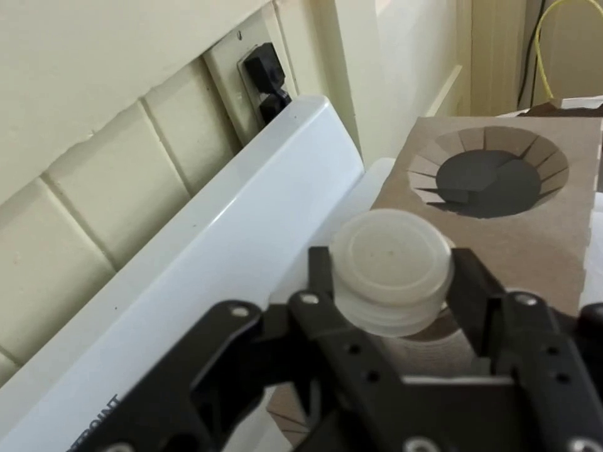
farther item, the lid at column 391, row 264 vs the point at column 211, row 369 = lid at column 391, row 264
the point at column 337, row 289 z-depth (centimeters) = 16.5
the point at column 451, row 59 vs the point at column 250, row 129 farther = point at column 451, row 59
depth of the point at column 295, row 71 (centimeters) = 45.7
